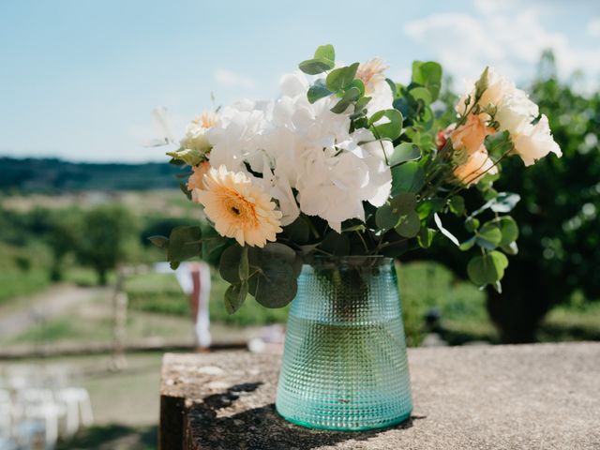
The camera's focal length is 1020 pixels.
Operator: how big is the peach gerbera daisy at (239,207) lengthwise
Reply in plain English.
Robot: The object referred to as the peach gerbera daisy at (239,207) is roughly 3.5 inches long.
Operator: how big is the textured glass vase at (345,347) lengthwise
Reply in plain English.
Robot: The object referred to as the textured glass vase at (345,347) is roughly 7.2 inches long.
Operator: how big is the vase rim at (352,260) lengthwise
Reply in plain English.
Robot: The object referred to as the vase rim at (352,260) is roughly 3.3 inches long.
Operator: Measure the straight-line distance from the vase rim at (352,260) to the peach gerbera daisy at (239,207). Reply in plain English.
Robot: The segment joining the vase rim at (352,260) and the peach gerbera daisy at (239,207) has a length of 6.5 inches.
